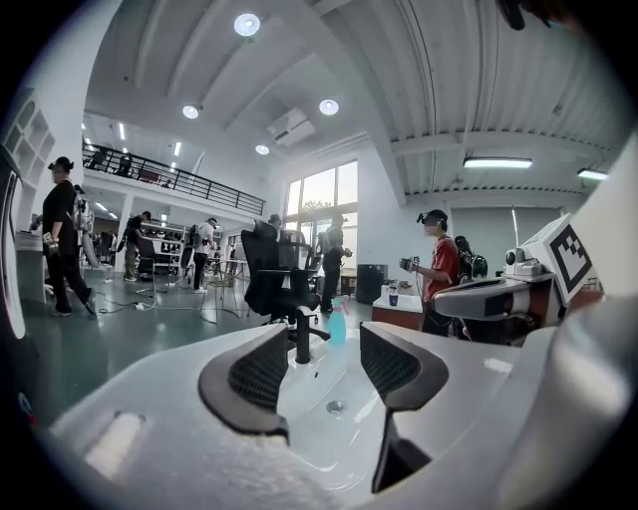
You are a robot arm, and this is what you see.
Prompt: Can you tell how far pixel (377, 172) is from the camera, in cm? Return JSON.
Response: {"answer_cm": 380.7}

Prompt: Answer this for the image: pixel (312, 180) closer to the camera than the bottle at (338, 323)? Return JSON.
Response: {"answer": false}

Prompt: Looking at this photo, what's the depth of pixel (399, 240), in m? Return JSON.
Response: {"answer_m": 3.380}

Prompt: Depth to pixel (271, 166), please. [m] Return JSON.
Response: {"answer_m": 5.933}

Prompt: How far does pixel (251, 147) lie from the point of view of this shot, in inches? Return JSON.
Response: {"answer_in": 201.2}

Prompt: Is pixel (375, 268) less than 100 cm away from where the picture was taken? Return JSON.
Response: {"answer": false}

